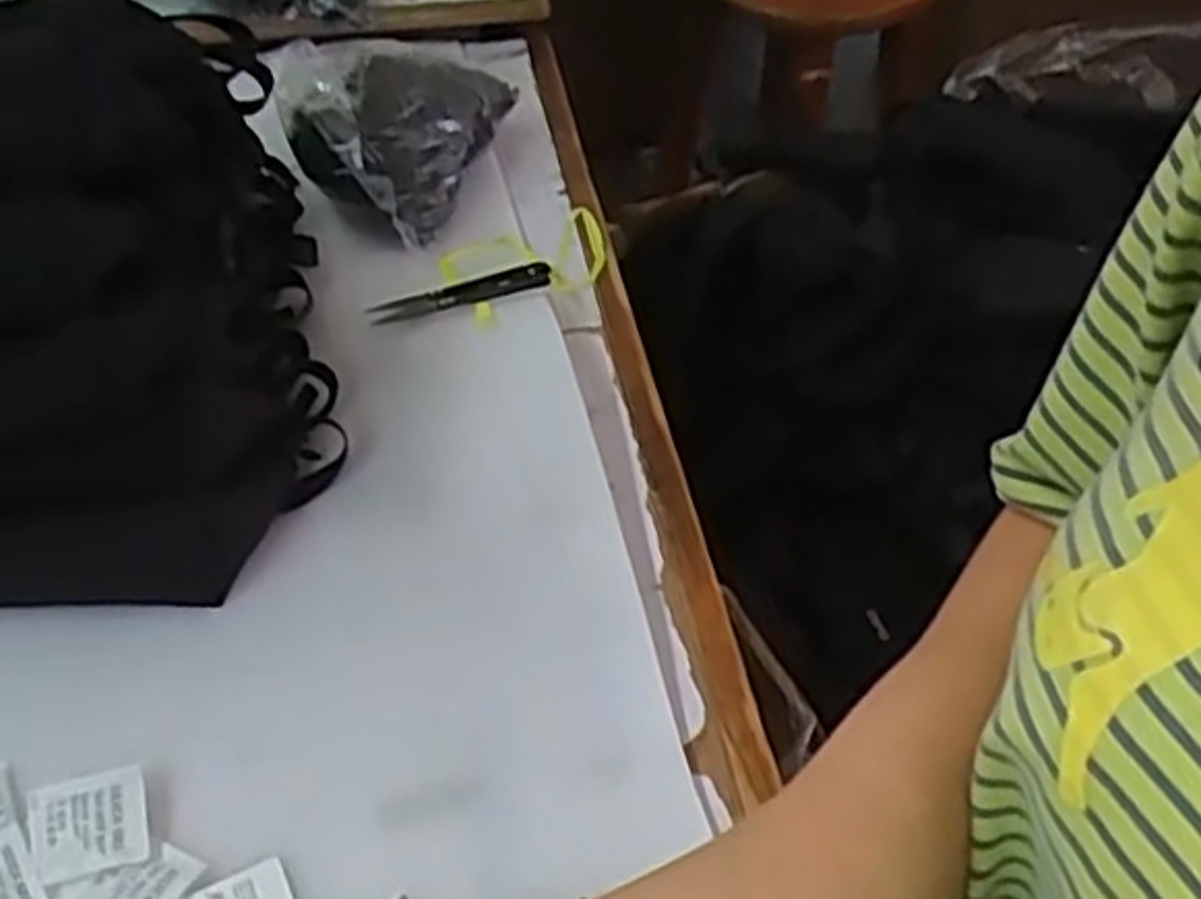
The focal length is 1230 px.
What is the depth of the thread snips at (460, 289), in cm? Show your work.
Edges: (367, 314), (551, 268)
Actual span ≈ 10.2 cm
Span in the image = √((551 - 367)² + (314 - 268)²) = 190 px
Distance from the camera = focal length × actual span / span in the image = 1230 × 10.2 / 190 = 66.0 cm
